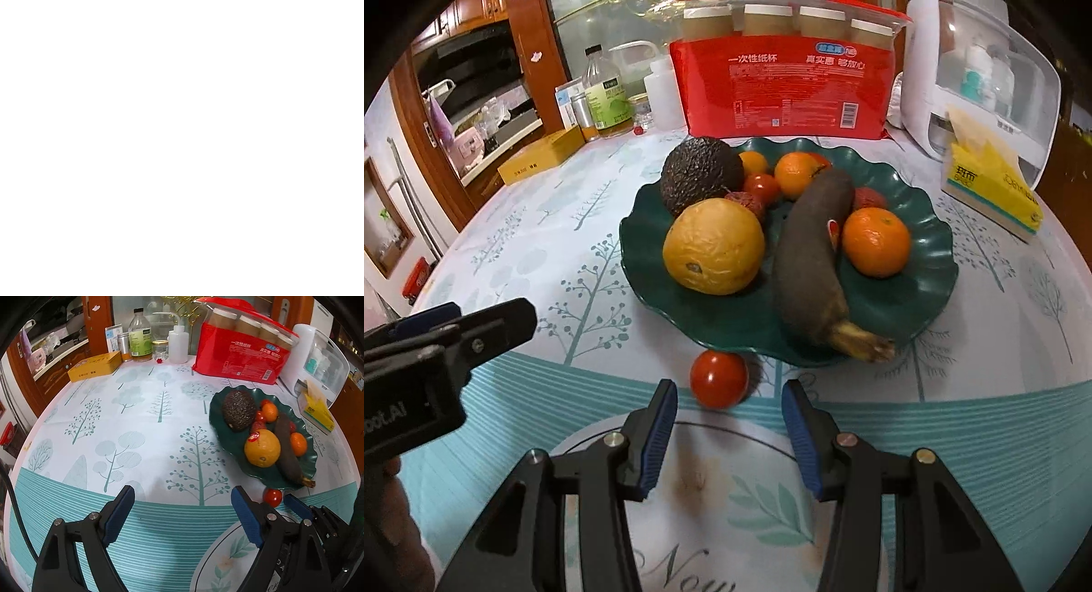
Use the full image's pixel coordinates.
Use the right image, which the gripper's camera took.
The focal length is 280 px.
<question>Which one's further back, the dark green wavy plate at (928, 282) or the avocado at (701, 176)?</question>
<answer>the avocado</answer>
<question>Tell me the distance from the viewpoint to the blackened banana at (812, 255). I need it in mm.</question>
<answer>about 131 millimeters</answer>
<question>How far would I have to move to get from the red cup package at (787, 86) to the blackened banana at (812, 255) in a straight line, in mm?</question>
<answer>about 268 millimeters</answer>
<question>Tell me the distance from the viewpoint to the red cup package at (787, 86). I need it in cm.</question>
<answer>about 24.5 centimeters</answer>
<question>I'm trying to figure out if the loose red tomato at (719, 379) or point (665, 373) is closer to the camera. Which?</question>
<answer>the loose red tomato at (719, 379)</answer>
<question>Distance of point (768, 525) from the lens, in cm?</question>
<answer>about 9.6 centimeters</answer>
